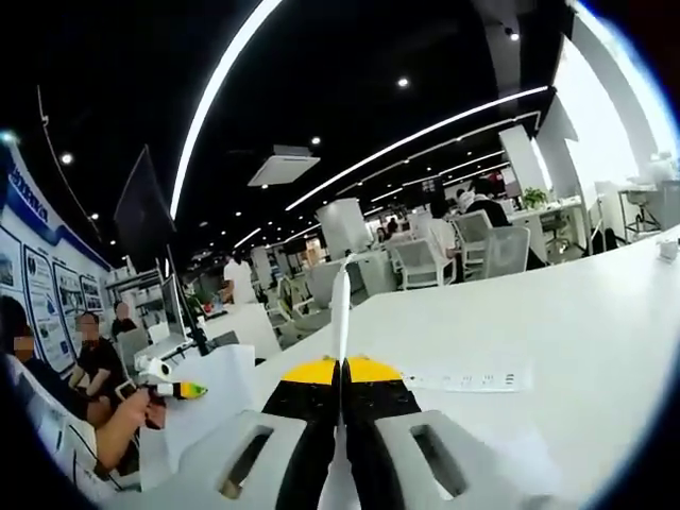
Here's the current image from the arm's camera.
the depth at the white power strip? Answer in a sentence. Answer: In this image, the depth of the white power strip is roughly 0.31 meters.
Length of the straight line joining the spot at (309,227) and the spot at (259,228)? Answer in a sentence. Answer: The Euclidean distance from the spot at (309,227) to the spot at (259,228) measures 1.24 meters.
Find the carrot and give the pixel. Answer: I can't find the carrot in this picture.
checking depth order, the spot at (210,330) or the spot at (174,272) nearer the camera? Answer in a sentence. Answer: Between the spot at (210,330) and the spot at (174,272), the one closer to the camera is the spot at (174,272).
